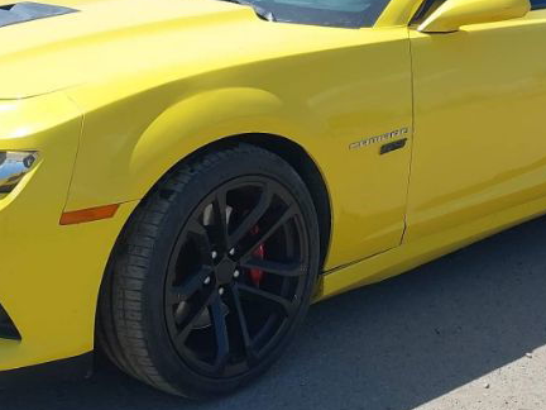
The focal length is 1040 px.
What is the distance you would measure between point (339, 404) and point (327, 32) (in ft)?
3.84

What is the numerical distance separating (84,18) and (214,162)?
0.85 metres

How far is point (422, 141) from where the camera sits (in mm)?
3470

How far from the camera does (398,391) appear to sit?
3.21 metres

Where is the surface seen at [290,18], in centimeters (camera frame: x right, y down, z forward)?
(6, -63, 349)

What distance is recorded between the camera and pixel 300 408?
3076mm

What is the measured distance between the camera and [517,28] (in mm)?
3803

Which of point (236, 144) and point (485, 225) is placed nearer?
point (236, 144)

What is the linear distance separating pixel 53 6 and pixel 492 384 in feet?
6.47

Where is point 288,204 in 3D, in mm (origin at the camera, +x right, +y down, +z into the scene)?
(47, -3, 3120)

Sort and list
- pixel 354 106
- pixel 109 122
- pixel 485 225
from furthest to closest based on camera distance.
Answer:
pixel 485 225
pixel 354 106
pixel 109 122

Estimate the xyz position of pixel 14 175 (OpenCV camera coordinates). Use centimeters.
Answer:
(-64, -7, 257)

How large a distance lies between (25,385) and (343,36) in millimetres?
1465

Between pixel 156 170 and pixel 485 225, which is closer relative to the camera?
pixel 156 170

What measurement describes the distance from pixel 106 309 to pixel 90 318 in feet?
0.28

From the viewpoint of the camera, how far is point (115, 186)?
2.66 metres

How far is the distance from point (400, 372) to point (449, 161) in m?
0.76

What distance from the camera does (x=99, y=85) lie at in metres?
2.74

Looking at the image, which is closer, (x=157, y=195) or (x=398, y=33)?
(x=157, y=195)

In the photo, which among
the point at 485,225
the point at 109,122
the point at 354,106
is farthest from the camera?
the point at 485,225

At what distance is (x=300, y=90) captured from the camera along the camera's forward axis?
310 cm

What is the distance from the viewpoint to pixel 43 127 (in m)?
2.57

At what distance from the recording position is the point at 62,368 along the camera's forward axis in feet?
8.99
